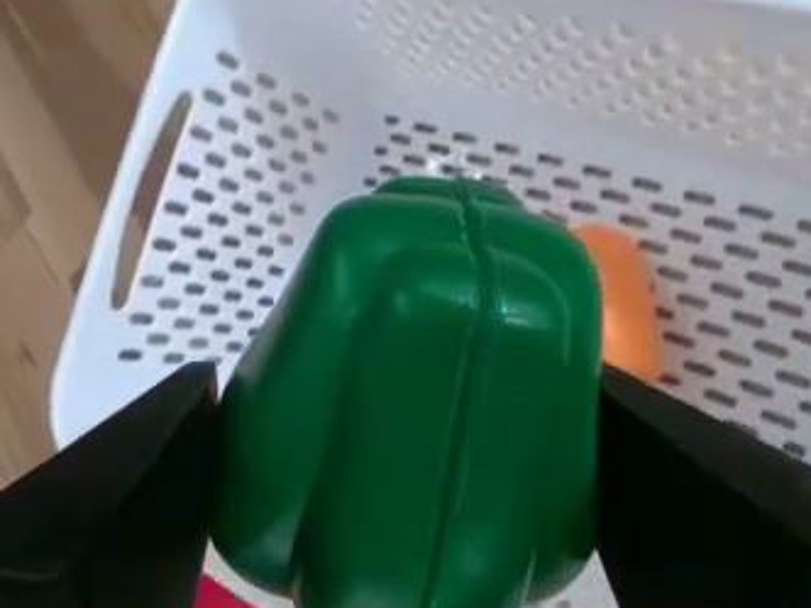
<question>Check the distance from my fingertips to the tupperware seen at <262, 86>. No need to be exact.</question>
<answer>6 in.</answer>
